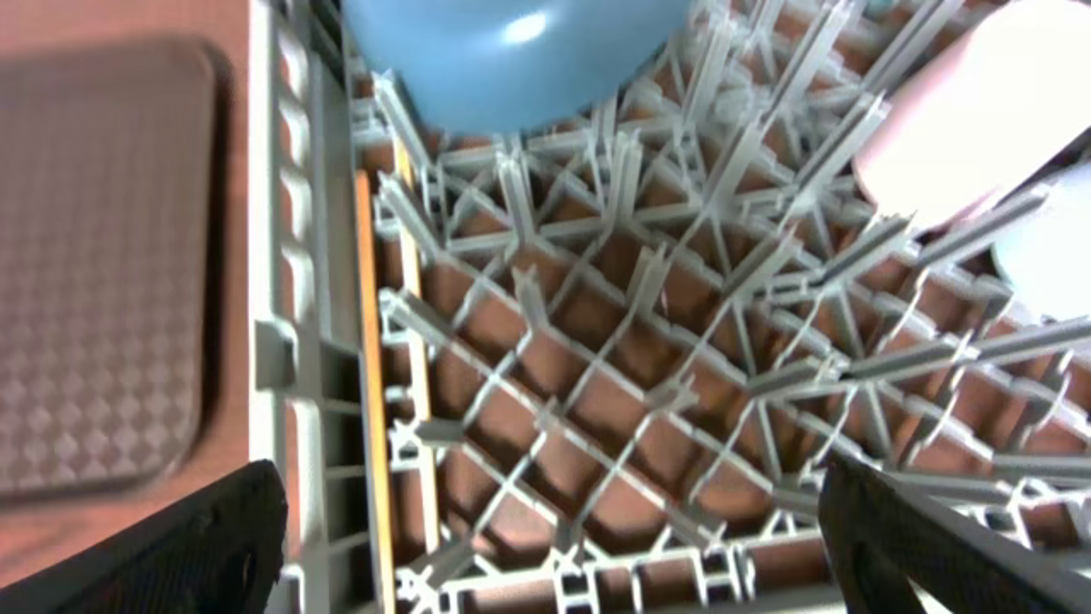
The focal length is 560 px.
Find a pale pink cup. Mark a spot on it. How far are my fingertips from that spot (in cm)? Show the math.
Where the fingertips would meet: at (539, 507), depth ≈ 9.5 cm
Pale pink cup: at (991, 111), depth ≈ 22.5 cm
Forward = object depth - fingertip depth = 22.5 - 9.5 = 13.0 cm
Right of the fingertips ≈ 18.6 cm
Down from the fingertips ≈ -11.4 cm
Straight-line distance = √(forward² + right² + down²) = √(13.0² + 18.6² + (-11.4)²) = 25.4 cm
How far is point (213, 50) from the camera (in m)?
0.38
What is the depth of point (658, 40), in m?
0.25
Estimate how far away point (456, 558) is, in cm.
23.9
